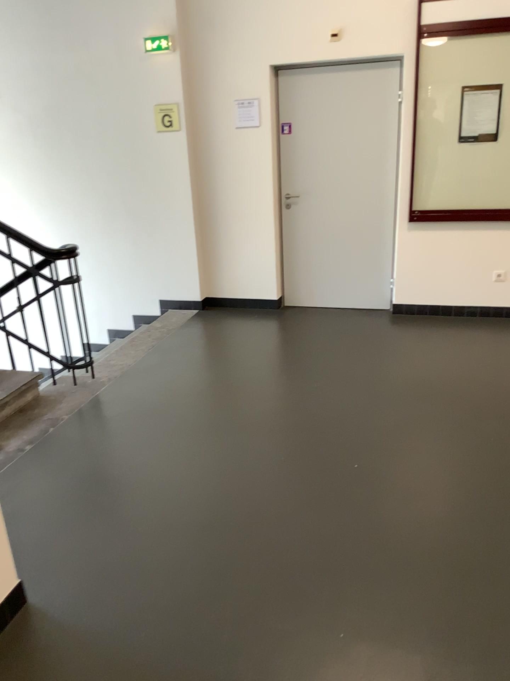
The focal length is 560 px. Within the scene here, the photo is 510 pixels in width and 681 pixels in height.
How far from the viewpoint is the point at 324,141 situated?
4719mm

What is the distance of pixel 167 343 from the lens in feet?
14.7

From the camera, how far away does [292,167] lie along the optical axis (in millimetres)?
4871

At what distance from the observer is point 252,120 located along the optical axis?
15.4ft

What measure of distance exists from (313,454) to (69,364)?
1.81 meters

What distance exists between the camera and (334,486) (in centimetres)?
258

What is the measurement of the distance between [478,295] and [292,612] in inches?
138

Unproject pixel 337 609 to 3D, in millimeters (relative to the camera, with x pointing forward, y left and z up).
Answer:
(1911, -284, -937)

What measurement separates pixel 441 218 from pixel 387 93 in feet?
3.52

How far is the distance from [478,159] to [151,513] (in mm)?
3545

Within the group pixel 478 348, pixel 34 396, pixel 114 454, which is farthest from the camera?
pixel 478 348

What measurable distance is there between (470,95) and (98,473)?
145 inches

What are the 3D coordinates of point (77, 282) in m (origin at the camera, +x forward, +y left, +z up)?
(3.76, 1.18, 0.34)

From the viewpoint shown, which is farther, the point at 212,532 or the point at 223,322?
the point at 223,322

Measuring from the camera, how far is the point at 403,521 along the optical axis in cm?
232

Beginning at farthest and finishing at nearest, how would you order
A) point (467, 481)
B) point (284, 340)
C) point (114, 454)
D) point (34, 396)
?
1. point (284, 340)
2. point (34, 396)
3. point (114, 454)
4. point (467, 481)

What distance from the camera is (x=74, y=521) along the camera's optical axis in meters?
2.42

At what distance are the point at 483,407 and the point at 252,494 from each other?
1.50m

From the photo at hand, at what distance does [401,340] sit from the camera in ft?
14.0

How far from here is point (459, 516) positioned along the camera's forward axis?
7.66 ft

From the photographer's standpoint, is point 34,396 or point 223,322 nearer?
point 34,396

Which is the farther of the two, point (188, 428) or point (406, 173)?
point (406, 173)

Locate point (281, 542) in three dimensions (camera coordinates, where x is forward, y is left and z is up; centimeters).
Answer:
(224, -11, -84)
